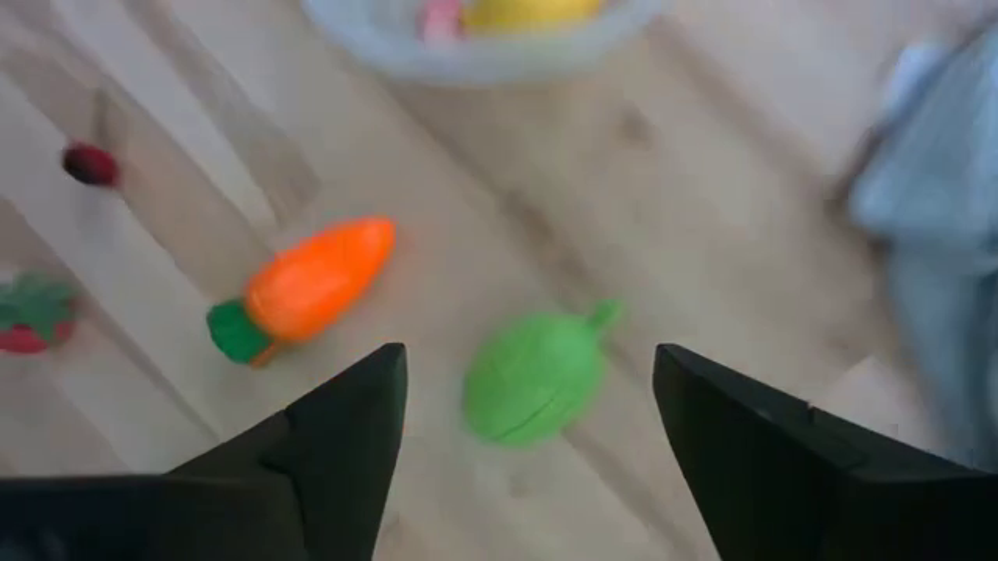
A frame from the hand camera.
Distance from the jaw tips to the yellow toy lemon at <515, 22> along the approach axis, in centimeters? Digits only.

13.0

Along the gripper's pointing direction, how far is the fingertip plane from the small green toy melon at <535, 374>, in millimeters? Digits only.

83

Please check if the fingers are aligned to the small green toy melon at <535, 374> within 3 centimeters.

no

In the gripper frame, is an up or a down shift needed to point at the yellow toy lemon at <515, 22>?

up

